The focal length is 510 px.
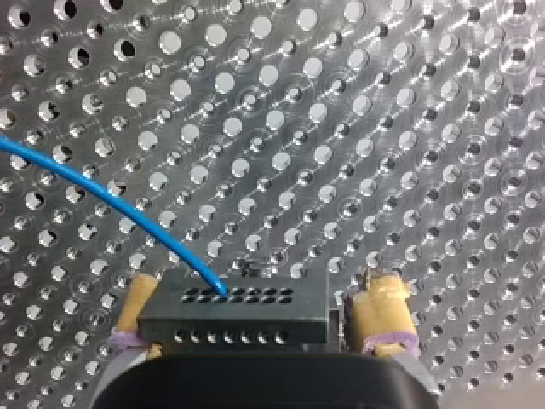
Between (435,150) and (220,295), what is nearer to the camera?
(220,295)

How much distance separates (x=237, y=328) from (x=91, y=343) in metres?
0.20

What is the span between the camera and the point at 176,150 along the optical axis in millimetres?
242

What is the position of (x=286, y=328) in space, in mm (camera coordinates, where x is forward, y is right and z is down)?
(110, 3, 27)

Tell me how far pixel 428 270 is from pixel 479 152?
0.220 ft

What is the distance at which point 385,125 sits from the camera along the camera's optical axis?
0.798 feet

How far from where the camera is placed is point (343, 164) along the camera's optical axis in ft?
0.82

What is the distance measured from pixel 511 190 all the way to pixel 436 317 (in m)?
0.08

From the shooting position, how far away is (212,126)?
0.24 meters

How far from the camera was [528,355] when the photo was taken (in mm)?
297

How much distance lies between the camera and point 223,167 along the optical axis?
0.806 feet

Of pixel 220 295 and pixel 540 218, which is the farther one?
pixel 540 218

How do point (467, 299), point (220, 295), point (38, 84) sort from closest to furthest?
point (220, 295), point (38, 84), point (467, 299)

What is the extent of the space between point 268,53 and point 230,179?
0.06 m

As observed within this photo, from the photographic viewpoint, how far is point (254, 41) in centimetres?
22.6

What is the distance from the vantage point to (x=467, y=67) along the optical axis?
0.773 ft

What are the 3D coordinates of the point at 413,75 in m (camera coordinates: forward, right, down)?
(0.236, 0.063, -0.058)
